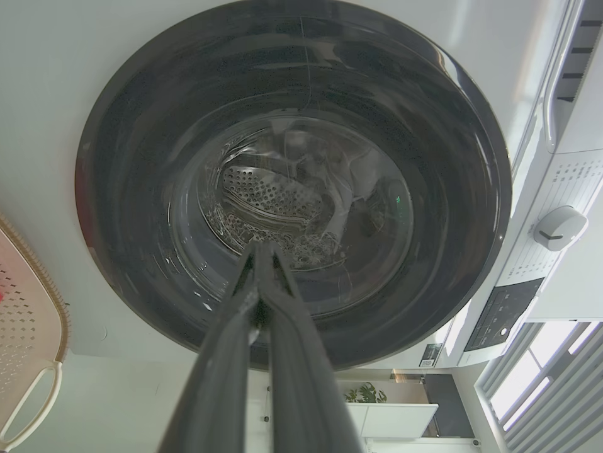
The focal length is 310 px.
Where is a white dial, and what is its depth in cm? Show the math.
Pixel: (560, 229)
Endpoints: (546, 215), (573, 242)
Apparent size = √((573 - 546)² + (242 - 215)²) = 38 px
Actual size ≈ 4.4 cm
Depth = focal length · actual size / apparent size = 310 · 4.4 / 38 = 35.9 cm
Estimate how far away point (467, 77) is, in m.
0.23
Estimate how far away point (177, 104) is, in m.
0.28
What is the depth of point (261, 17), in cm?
22.7
